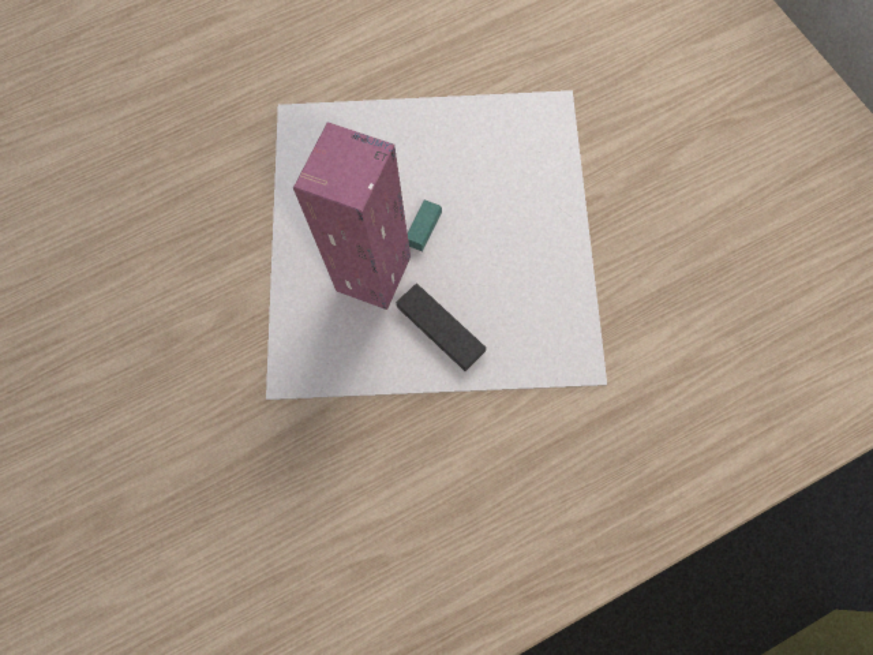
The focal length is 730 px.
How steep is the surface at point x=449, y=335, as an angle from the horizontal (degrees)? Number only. 0
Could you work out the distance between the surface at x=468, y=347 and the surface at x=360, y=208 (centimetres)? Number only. 18
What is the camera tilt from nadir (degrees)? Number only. 19
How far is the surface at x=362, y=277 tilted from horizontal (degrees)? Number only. 90
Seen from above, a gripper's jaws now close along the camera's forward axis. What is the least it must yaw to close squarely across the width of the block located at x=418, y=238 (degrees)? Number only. 66
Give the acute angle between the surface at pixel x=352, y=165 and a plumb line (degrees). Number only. 90
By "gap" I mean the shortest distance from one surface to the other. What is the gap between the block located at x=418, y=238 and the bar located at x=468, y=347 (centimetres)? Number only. 3
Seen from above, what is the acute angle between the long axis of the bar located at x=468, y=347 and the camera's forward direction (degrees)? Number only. 41
